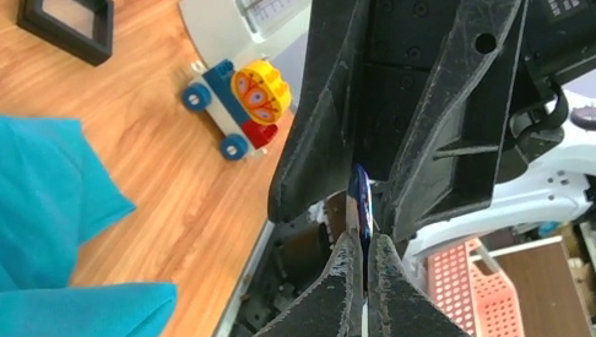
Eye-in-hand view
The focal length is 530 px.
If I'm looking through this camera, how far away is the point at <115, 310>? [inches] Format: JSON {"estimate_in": 10}
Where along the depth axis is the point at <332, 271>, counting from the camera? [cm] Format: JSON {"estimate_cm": 11}
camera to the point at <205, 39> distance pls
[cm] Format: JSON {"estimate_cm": 62}
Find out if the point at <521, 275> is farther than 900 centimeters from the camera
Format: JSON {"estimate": false}
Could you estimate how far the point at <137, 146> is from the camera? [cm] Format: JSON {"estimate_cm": 49}
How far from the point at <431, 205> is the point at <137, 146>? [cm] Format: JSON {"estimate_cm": 36}
